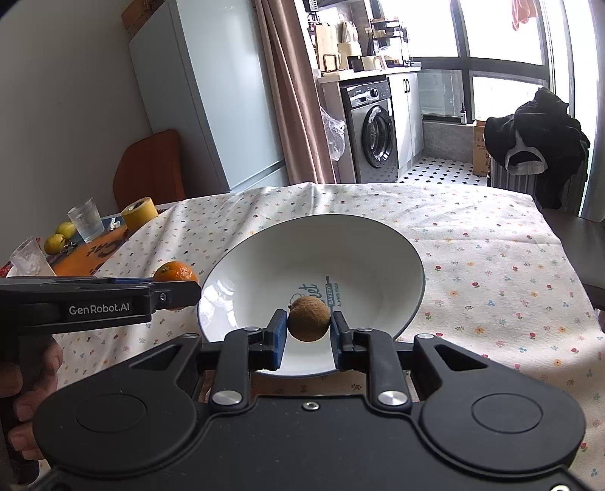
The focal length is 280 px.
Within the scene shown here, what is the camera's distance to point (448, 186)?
0.420 meters

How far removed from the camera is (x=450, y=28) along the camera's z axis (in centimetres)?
170.9

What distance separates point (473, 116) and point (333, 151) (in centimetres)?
167.8

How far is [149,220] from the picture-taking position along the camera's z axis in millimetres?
531

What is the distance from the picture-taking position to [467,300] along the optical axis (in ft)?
0.753

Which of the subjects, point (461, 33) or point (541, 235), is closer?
point (541, 235)

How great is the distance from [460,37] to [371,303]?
2709mm

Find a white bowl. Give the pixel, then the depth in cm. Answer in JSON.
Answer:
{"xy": [378, 242], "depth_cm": 28.3}

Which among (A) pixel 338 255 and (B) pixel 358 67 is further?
(B) pixel 358 67

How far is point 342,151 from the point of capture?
1517mm

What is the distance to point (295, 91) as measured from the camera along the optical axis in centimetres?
109.0

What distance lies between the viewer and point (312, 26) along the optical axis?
1225 millimetres

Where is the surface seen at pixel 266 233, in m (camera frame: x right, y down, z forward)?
(-0.051, -0.019, 0.326)

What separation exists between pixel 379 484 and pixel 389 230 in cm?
26.5

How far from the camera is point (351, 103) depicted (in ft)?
4.846

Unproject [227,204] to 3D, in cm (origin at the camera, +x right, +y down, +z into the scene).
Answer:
(-15.9, -8.5, 52.0)

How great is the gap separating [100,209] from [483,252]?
1.469 meters

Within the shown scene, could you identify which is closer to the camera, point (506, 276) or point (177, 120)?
point (506, 276)
